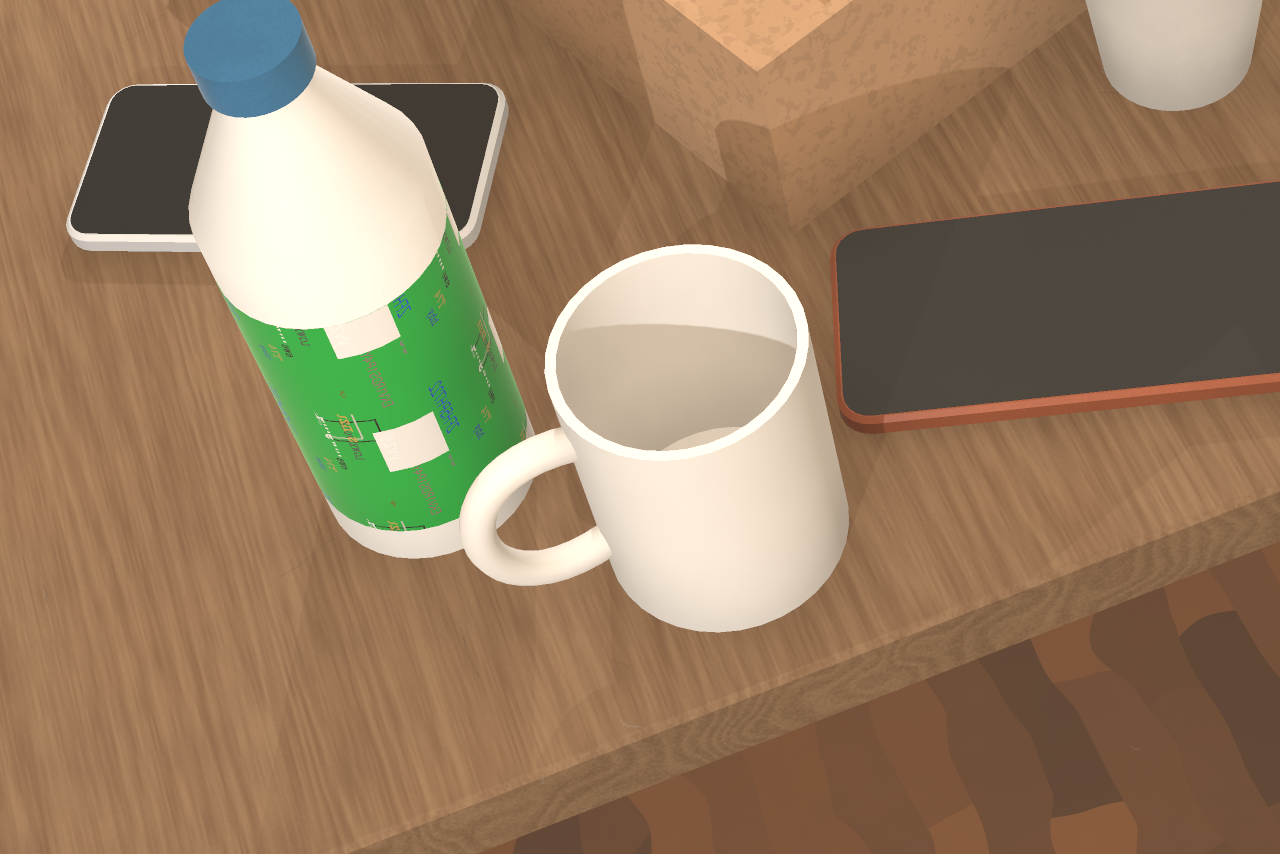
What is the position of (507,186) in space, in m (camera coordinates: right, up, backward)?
(-0.043, 0.077, -0.875)

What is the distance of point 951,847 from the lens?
5.357 feet

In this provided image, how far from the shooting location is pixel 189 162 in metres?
0.896

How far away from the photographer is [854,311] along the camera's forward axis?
0.810m

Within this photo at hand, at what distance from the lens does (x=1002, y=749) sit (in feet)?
5.459

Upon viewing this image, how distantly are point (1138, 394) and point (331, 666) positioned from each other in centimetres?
24.4

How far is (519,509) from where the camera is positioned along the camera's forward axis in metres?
0.801

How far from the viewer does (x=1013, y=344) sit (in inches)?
31.20

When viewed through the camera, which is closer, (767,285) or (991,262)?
(767,285)

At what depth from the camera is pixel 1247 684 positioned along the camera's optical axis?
1.658 m

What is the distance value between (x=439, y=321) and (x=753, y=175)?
15.0 centimetres

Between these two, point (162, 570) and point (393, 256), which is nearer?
point (393, 256)

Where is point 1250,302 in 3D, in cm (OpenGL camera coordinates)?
(17.6, 3.6, -78.5)

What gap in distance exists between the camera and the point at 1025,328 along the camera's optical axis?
2.608 feet

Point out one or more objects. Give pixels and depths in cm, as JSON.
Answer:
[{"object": "mug", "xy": [678, 388], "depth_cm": 78.2}]

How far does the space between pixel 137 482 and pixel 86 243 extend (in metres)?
0.098

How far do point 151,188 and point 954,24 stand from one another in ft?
0.878
